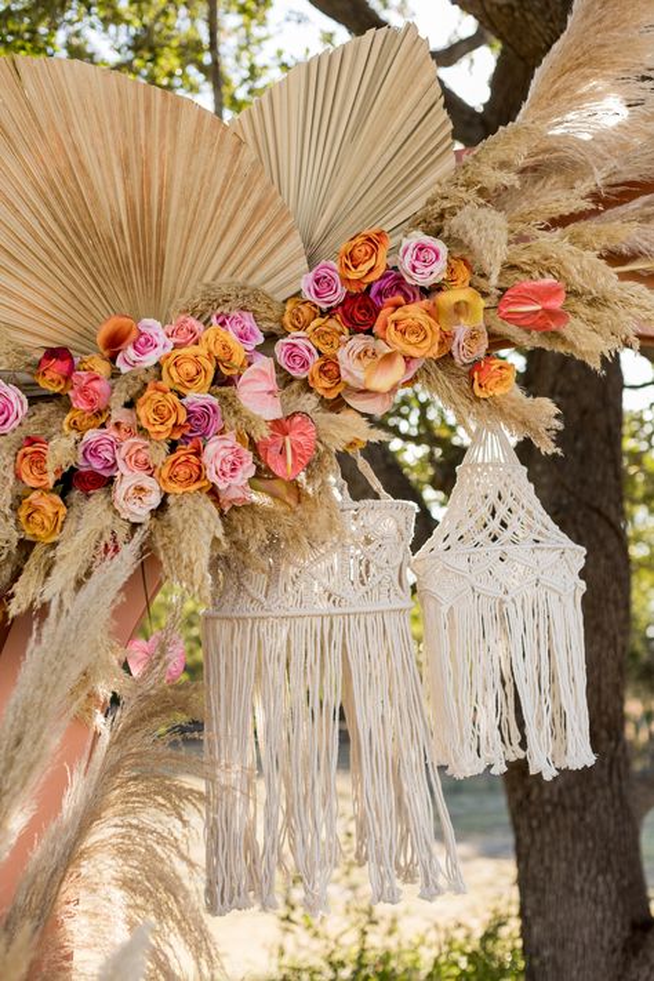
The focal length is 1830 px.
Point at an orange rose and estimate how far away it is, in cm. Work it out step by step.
Pixel: (363, 260)
Opposite edges: (347, 287), (380, 228)
Size in pixels = √((380 − 347)² + (287 − 228)²) = 68 px
Real size ≈ 8.4 cm
Depth = focal length × real size ÷ size in pixels = 1830 × 8.4 ÷ 68 = 226.1 cm
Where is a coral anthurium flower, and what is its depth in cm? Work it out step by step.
Pixel: (534, 305)
Opposite edges: (498, 305), (565, 301)
Size in pixels = √((565 − 498)² + (305 − 301)²) = 67 px
Real size ≈ 8.1 cm
Depth = focal length × real size ÷ size in pixels = 1830 × 8.1 ÷ 67 = 221.2 cm
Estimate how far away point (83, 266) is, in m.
2.261
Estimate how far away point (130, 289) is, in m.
2.285
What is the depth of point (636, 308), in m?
2.241
